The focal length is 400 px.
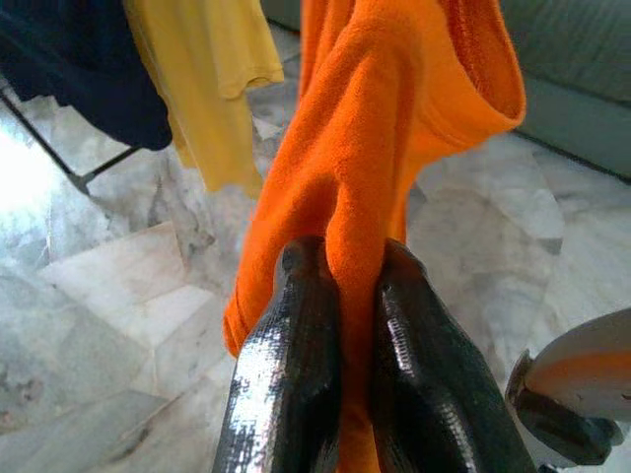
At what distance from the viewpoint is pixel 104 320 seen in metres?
0.87

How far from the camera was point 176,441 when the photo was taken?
72.3 centimetres

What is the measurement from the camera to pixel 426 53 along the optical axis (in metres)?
0.09

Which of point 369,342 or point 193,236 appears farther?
point 193,236

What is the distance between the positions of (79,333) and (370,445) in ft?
3.16

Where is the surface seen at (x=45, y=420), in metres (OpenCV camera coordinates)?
(-0.527, 0.360, 0.761)

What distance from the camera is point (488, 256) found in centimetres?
91.5

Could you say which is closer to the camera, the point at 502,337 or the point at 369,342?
the point at 369,342

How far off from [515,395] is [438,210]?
0.64 metres

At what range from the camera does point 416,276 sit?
0.230 ft

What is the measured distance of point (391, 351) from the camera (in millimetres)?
62

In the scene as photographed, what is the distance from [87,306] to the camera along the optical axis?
0.89 m

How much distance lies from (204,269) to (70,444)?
414mm

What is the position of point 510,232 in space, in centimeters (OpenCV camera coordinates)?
(45.7, -0.5, 94.4)

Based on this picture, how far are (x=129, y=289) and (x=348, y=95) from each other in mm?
949

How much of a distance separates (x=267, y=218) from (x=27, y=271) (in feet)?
3.60

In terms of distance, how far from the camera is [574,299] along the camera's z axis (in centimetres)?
84.5

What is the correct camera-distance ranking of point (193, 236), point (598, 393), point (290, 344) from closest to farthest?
point (290, 344)
point (598, 393)
point (193, 236)

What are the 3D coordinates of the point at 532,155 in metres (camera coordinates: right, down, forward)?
(0.581, -0.215, 1.072)

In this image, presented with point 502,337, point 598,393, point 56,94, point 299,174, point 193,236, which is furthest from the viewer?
point 193,236

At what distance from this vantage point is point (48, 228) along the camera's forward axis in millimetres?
1033

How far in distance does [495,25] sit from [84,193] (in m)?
1.20

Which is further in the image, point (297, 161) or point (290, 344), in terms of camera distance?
point (297, 161)
